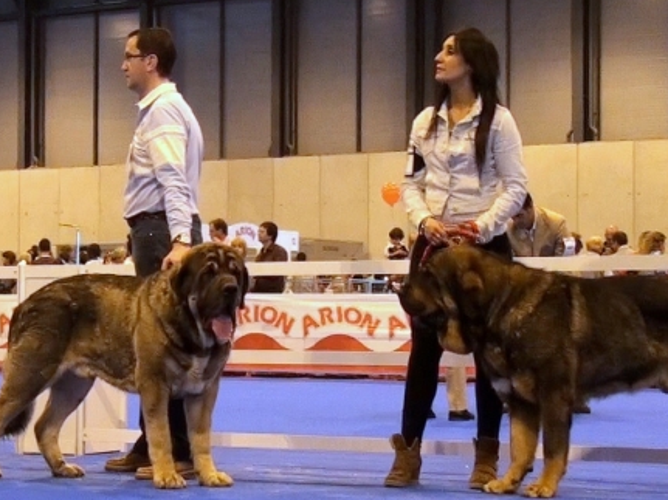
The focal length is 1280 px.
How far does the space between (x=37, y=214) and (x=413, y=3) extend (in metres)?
8.90

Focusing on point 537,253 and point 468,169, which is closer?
point 468,169

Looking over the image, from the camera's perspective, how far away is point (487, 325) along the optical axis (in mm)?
4907

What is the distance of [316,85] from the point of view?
79.5 feet

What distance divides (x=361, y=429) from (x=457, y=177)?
10.5 ft

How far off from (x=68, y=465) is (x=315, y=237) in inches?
707

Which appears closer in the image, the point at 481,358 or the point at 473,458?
the point at 481,358

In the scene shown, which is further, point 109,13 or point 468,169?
point 109,13

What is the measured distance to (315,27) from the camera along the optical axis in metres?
24.2

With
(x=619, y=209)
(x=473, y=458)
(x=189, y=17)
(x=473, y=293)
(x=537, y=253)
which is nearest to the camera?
(x=473, y=293)

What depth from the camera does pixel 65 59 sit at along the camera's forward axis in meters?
26.7

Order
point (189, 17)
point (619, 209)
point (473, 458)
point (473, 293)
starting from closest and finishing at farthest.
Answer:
point (473, 293) → point (473, 458) → point (619, 209) → point (189, 17)

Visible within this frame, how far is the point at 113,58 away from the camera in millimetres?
26286

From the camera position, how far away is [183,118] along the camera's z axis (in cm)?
560

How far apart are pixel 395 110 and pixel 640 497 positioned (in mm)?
18669

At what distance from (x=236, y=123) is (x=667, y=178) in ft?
28.2

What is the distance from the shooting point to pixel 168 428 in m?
5.26

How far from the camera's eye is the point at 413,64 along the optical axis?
75.0ft

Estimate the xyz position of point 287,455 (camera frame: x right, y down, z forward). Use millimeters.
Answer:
(-242, 1073, 6650)

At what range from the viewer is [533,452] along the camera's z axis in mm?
5032

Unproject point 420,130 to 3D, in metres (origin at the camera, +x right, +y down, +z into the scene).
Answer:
(0.37, -0.51, 5.48)

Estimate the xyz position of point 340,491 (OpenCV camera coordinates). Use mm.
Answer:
(25, 985, 5202)

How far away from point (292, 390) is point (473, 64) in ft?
21.8
